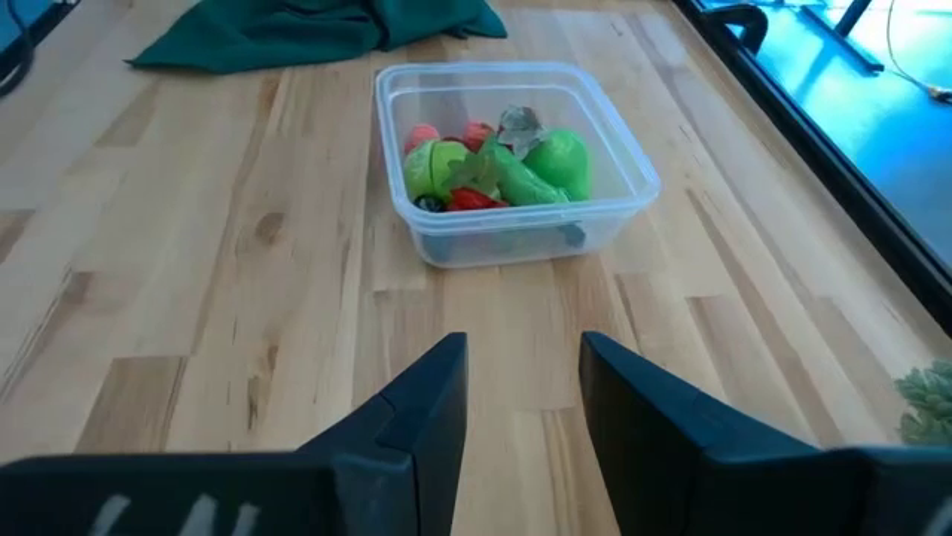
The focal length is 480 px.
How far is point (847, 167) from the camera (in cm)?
42.4
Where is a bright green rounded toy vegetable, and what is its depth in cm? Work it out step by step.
Location: (557, 158)
Opposite edges: (541, 143), (590, 179)
Size in pixels = √((590 − 541)² + (179 − 143)²) = 61 px
Actual size ≈ 4.5 cm
Depth = focal length × actual size ÷ size in pixels = 480 × 4.5 ÷ 61 = 35.4 cm
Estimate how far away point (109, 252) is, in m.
0.310
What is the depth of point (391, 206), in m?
0.360
